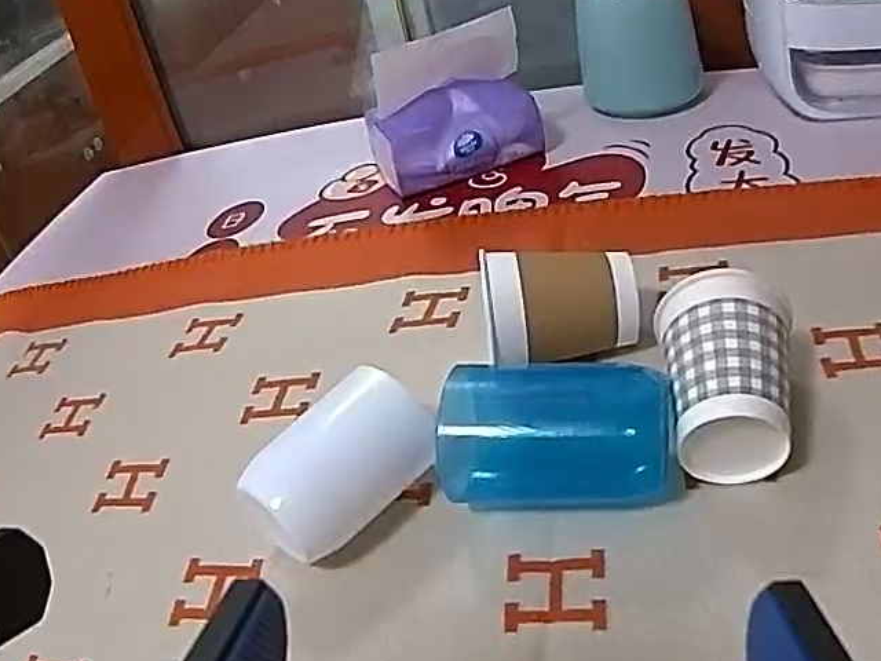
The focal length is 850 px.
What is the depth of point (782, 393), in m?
0.374
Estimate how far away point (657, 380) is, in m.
0.383
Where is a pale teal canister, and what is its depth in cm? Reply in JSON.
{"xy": [631, 4], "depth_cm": 67.1}
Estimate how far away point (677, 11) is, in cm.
68.8
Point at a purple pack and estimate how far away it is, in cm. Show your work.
Pixel: (454, 128)
Edge pixels: (373, 155), (536, 105)
Size in the image = sqrt((536 - 373)^2 + (155 - 105)^2) = 170 px
True size: about 14.3 cm
Distance from the camera = focal length * true size / size in the image = 850 * 14.3 / 170 = 71.5 cm
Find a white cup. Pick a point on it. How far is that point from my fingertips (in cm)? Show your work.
Where the fingertips would meet: pixel (521, 604), depth: about 12.9 cm
White cup: pixel (362, 439), depth: about 39.6 cm
Forward = object depth - fingertip depth = 39.6 - 12.9 = 26.7 cm
Right of the fingertips: about -7.3 cm
Down from the fingertips: about -0.4 cm
Straight-line distance = sqrt(forward^2 + right^2 + down^2) = sqrt(26.7^2 + (-7.3)^2 + (-0.4)^2) = 27.7 cm
